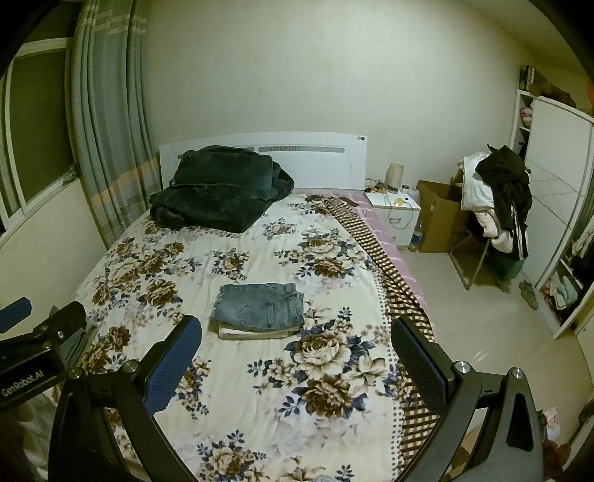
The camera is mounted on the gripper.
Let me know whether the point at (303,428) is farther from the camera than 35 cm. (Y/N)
Y

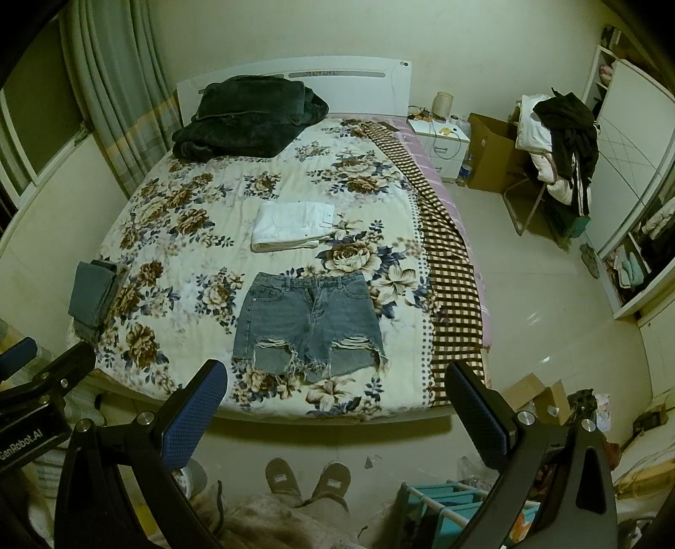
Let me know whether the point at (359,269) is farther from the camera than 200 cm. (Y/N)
N

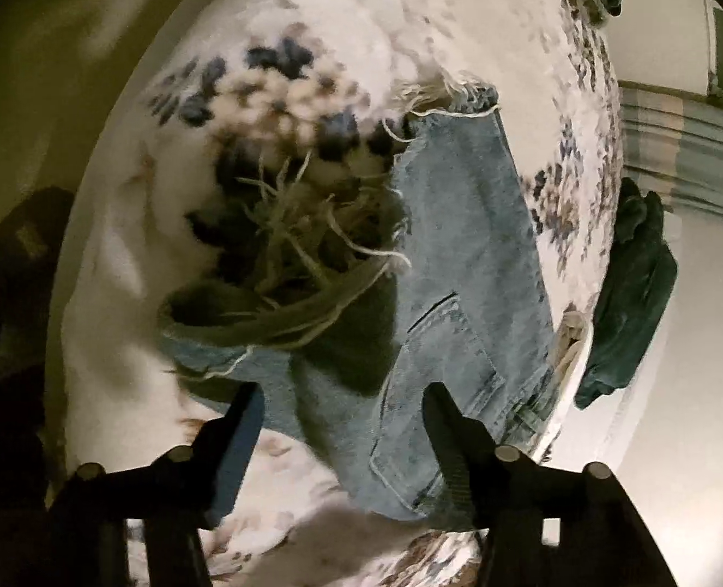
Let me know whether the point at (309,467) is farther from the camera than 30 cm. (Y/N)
N

